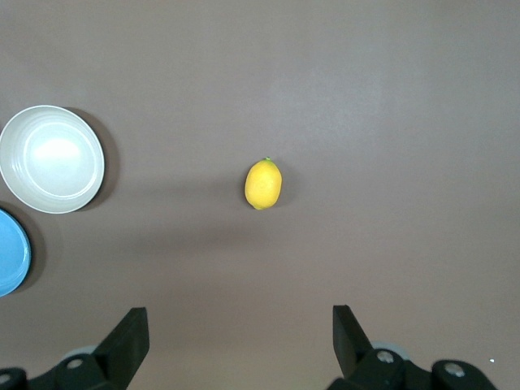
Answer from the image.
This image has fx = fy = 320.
Relative to my fingers, the lemon at x=264, y=176 is on my right.
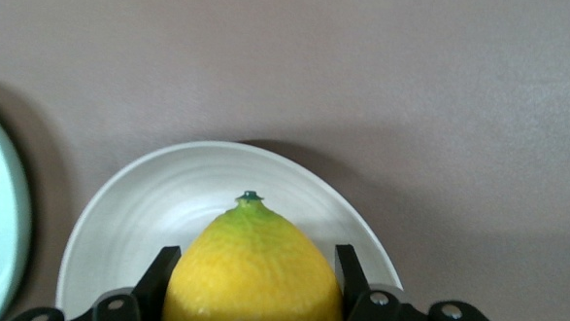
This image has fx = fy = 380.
Relative to my fingers, the plate at x=160, y=200 is on my left.
